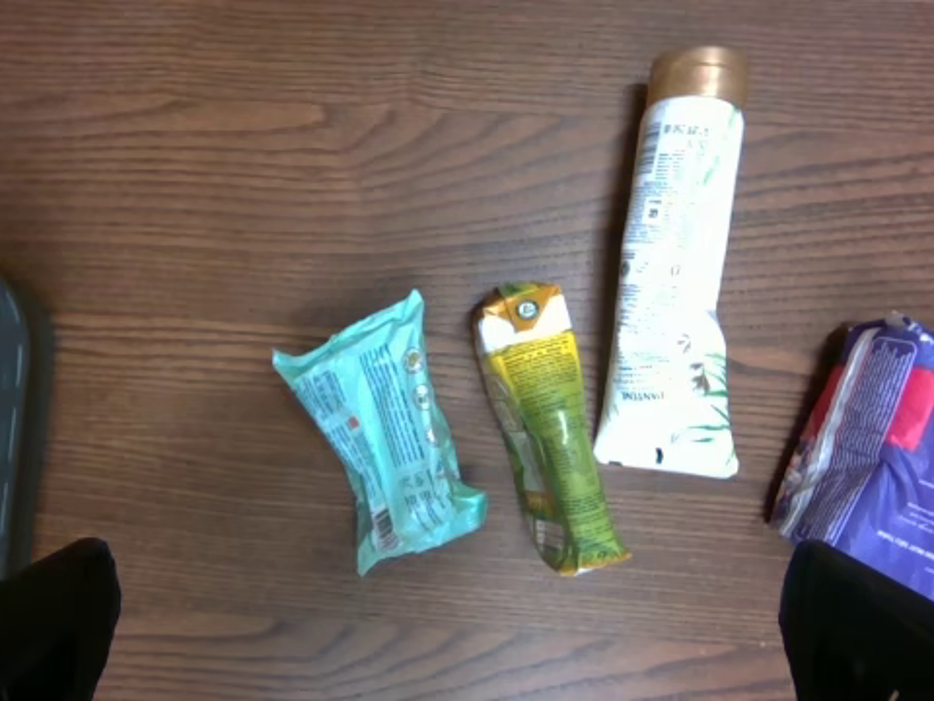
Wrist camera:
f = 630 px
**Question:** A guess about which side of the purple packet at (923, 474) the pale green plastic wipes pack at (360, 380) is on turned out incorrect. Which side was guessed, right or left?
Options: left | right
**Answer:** right

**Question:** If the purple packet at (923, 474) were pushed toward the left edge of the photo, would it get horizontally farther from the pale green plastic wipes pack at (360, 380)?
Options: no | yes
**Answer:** no

